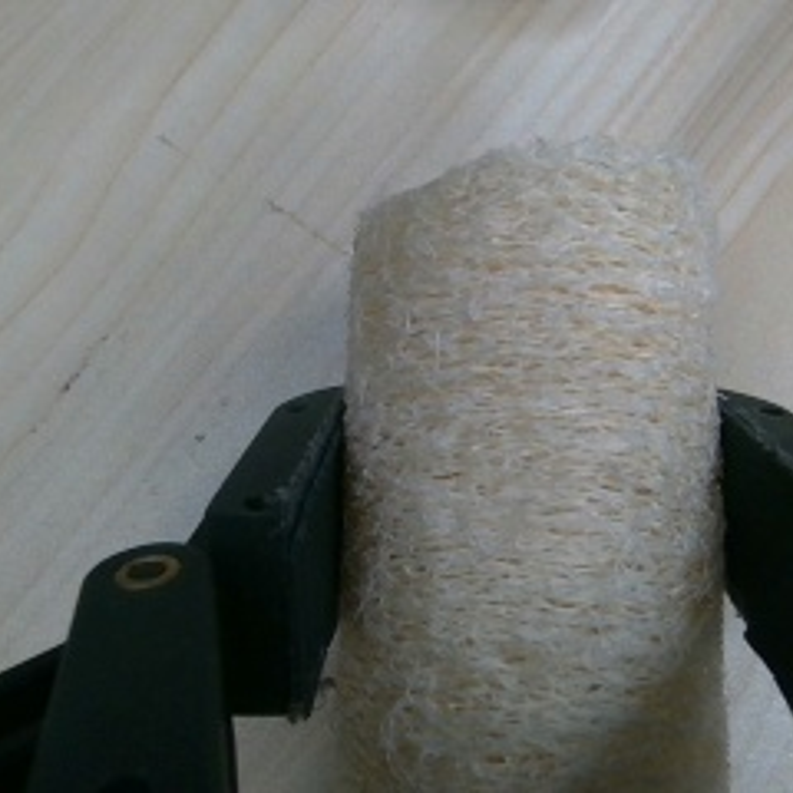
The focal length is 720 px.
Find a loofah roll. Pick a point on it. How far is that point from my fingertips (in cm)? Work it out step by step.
Where the fingertips would meet: pixel (524, 444), depth ~ 11.4 cm
Loofah roll: pixel (527, 665), depth ~ 6.2 cm
Ahead = object depth - fingertip depth = 6.2 - 11.4 = -5.2 cm
Right of the fingertips ~ -0.4 cm
Down from the fingertips ~ 1.6 cm
Total distance = sqrt(ahead**2 + right**2 + down**2) = sqrt((-5.2)**2 + (-0.4)**2 + 1.6**2) = 5.5 cm
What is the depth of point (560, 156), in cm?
6.9
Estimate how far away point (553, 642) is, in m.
0.062
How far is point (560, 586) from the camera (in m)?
0.063
